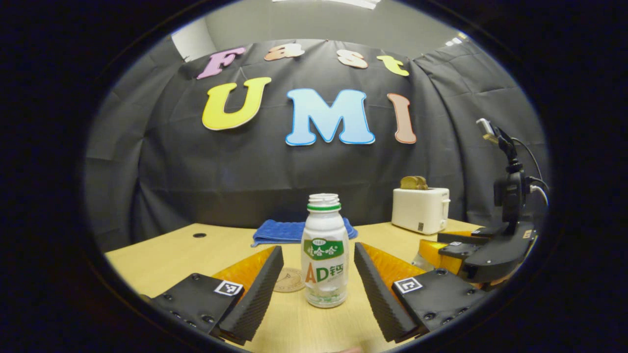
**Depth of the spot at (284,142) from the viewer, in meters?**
~0.582 m

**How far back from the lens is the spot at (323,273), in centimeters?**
~15.5 cm

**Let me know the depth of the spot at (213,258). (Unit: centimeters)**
~31.0 cm

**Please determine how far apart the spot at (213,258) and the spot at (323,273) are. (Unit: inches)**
~13.7 in

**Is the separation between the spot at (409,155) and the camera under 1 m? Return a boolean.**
True

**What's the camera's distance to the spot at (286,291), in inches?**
~8.5 in

